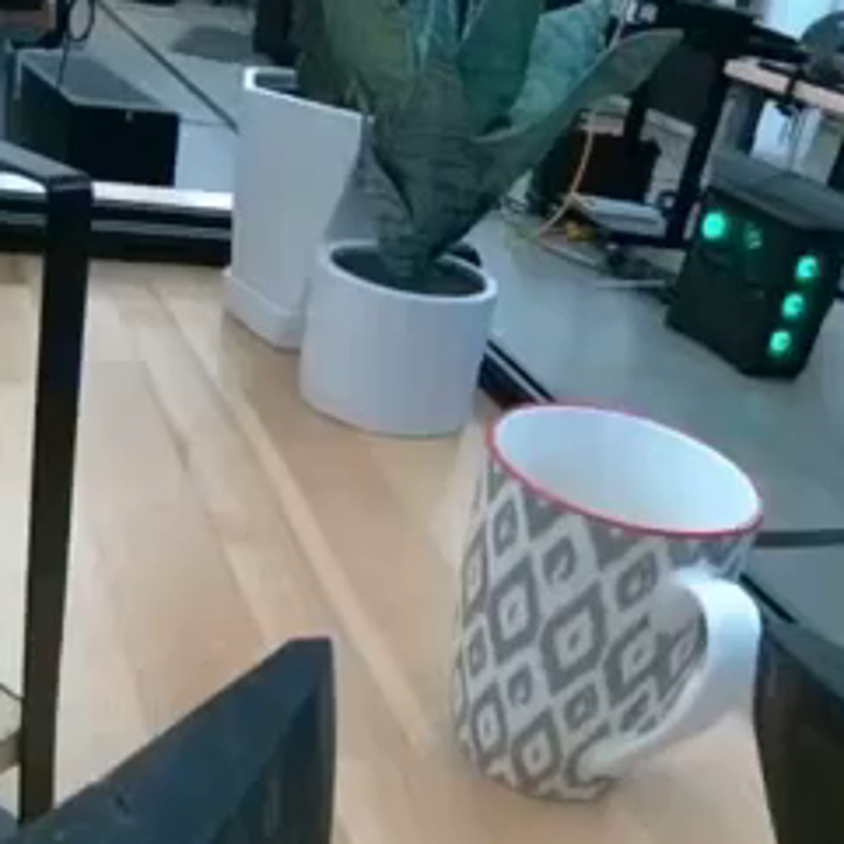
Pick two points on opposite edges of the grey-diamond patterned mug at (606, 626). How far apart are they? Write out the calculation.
Physical size ≈ 12.3 cm
Edges: (590, 796), (628, 416)
Size in the image = √((628 − 590)² + (796 − 416)²) = 382 px
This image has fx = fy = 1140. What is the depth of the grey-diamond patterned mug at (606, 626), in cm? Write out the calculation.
Distance from the camera = focal length × physical size ÷ size in the image = 1140 × 12.3 ÷ 382 = 36.7 cm
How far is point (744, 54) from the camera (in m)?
3.179
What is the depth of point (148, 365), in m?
0.593
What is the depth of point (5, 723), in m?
0.281
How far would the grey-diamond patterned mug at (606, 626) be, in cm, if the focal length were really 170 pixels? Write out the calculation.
Distance from the camera = focal length × physical size ÷ size in the image = 170 × 12.3 ÷ 382 = 5.5 cm
